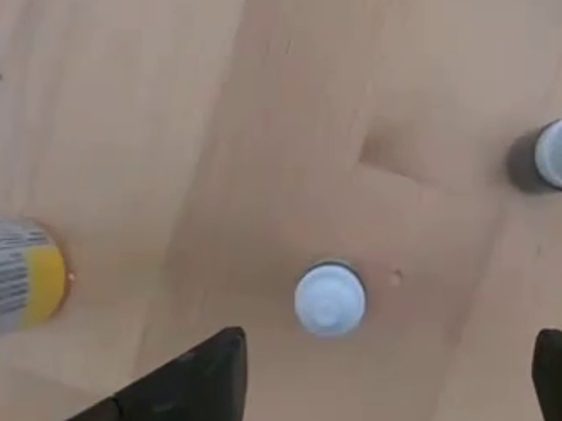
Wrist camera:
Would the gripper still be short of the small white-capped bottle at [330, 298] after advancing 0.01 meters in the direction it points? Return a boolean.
true
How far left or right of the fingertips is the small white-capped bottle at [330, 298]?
left: 1.2 centimeters
